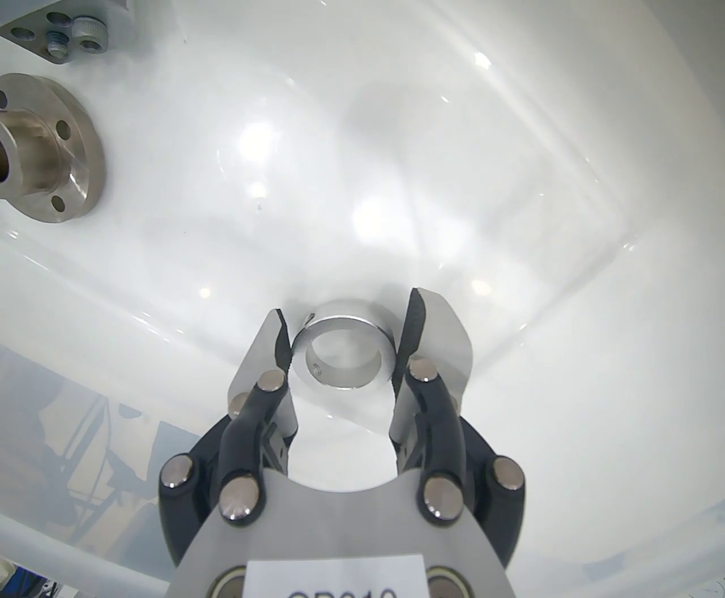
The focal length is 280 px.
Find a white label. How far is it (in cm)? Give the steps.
Position in the image: (336, 576)
Edges: (245, 575), (426, 575)
Span in the image = 426 - 245 = 181 px
Real span ~ 3.3 cm
Depth = focal length * real span / span in the image = 280 * 3.3 / 181 = 5.1 cm
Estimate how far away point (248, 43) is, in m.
0.09
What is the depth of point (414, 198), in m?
0.11
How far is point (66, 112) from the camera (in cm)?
9.1
